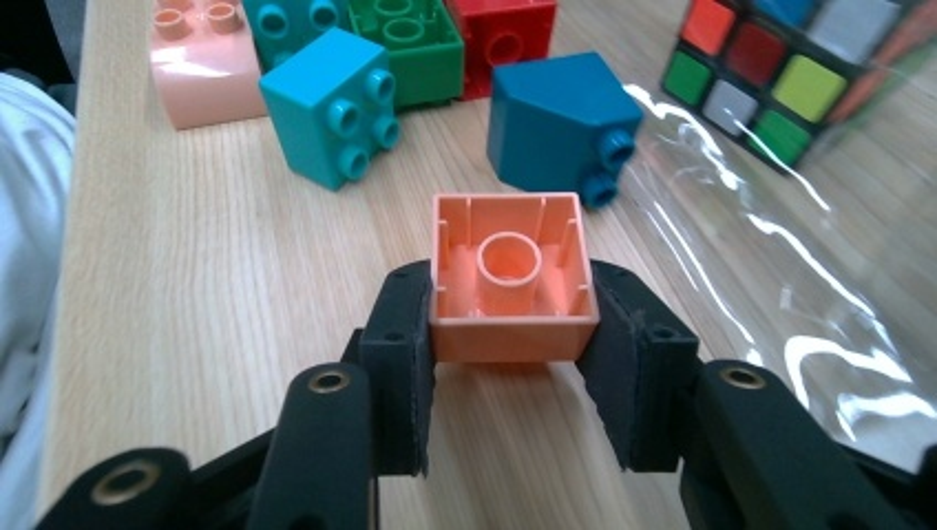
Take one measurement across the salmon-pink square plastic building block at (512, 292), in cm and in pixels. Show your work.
True span ~ 3.1 cm
Edges: (511, 196), (514, 361)
Span in the image = sqrt((514 - 511)**2 + (361 - 196)**2) = 165 px
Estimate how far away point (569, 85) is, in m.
0.127
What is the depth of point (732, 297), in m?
0.129
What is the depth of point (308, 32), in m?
0.158
